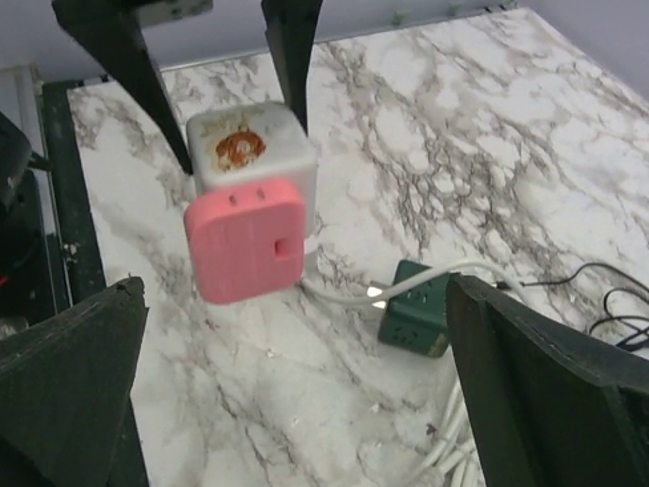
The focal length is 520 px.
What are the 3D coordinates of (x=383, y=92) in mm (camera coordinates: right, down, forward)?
(76, -194, 663)

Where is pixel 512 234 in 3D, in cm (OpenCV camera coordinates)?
(19.4, -0.9, 53.8)

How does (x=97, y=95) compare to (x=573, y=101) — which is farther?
(x=573, y=101)

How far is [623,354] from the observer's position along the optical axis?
3.46 inches

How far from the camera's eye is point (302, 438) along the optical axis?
403 millimetres

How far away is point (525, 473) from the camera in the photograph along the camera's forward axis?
9.6 centimetres

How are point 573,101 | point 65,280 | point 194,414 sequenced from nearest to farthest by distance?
1. point 194,414
2. point 65,280
3. point 573,101

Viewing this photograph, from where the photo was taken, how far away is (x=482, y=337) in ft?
0.390

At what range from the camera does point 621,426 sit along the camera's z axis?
0.215ft

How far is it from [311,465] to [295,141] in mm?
253

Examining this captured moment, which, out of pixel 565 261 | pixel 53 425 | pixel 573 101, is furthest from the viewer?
pixel 573 101

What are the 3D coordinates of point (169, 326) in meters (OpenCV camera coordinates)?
(-0.133, 0.071, 0.448)

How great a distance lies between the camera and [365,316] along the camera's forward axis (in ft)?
1.540

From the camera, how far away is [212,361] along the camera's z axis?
43.3 centimetres

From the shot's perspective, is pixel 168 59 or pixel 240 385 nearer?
pixel 240 385

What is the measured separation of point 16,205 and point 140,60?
11.69 inches

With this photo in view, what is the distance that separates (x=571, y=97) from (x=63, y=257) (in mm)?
645

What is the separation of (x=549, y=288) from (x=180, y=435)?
35.7cm

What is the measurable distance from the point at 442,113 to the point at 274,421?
0.425 m

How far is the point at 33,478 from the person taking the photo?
0.092 meters

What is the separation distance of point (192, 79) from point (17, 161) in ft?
0.989

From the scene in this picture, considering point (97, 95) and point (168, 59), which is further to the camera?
point (168, 59)

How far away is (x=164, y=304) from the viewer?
1.513 feet
